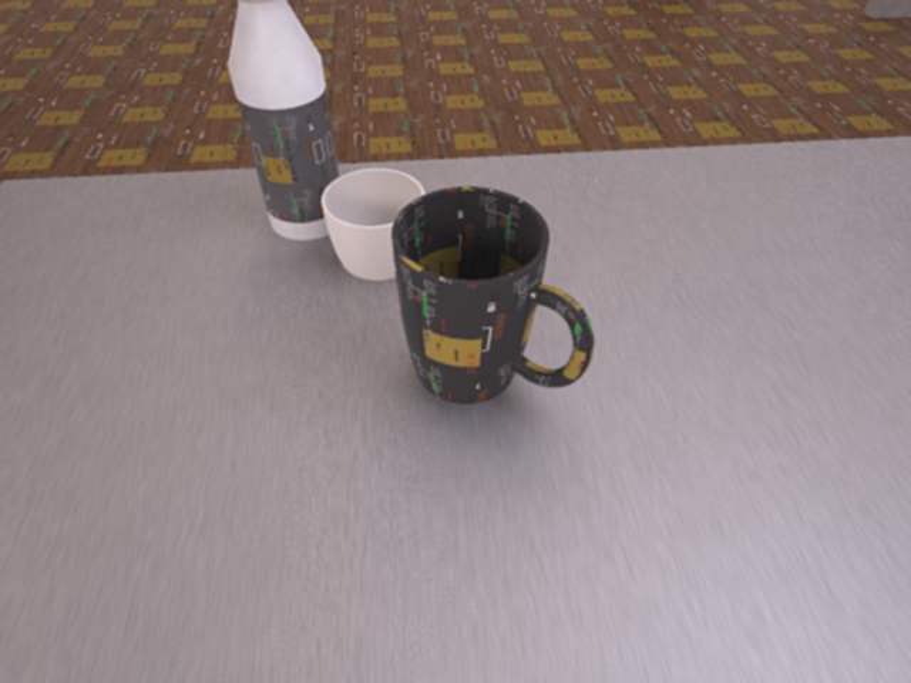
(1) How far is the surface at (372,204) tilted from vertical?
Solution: 7 deg
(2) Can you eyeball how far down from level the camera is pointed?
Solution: 48 deg
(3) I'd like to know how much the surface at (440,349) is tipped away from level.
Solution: 86 deg
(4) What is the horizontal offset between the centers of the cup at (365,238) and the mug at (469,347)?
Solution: 115 mm
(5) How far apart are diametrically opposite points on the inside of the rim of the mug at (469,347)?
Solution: 68 mm
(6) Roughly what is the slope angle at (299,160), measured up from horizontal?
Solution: 90 deg
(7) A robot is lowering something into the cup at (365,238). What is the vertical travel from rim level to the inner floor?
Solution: 45 mm
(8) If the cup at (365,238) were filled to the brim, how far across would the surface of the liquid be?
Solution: 62 mm
